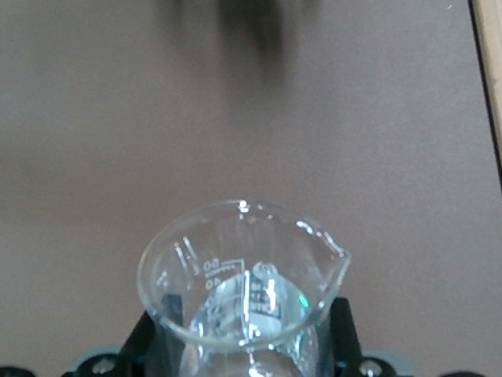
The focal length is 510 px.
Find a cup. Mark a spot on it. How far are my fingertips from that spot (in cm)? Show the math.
Where the fingertips would meet: pixel (252, 325), depth ~ 16.4 cm
Cup: pixel (240, 278), depth ~ 15.5 cm
Forward = object depth - fingertip depth = 15.5 - 16.4 = -0.9 cm
Right of the fingertips ~ -0.3 cm
Down from the fingertips ~ -1.7 cm
Distance = sqrt(forward**2 + right**2 + down**2) = sqrt((-0.9)**2 + (-0.3)**2 + (-1.7)**2) = 1.9 cm
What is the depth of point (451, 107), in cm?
31.8
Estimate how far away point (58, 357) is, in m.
0.34
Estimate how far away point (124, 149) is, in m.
0.36
